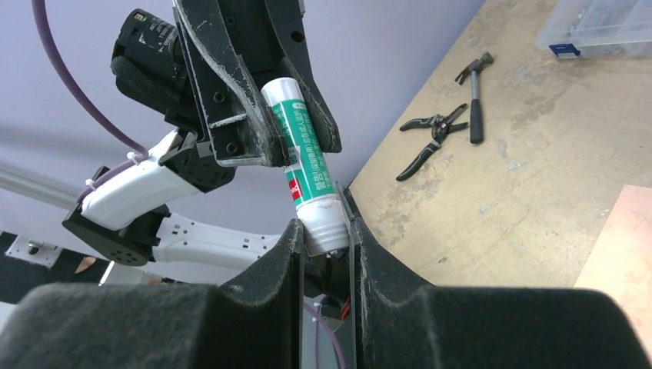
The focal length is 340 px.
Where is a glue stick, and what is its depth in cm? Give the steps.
Position in the image: (307, 165)
Edges: (282, 78), (331, 250)
Span in pixels = √((331 − 282)² + (250 − 78)²) = 179 px
Real span ≈ 8.1 cm
Distance from the camera = focal length × real span ÷ span in pixels = 340 × 8.1 ÷ 179 = 15.4 cm
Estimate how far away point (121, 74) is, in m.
0.256
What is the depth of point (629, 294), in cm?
28.0
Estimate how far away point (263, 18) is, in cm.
19.0
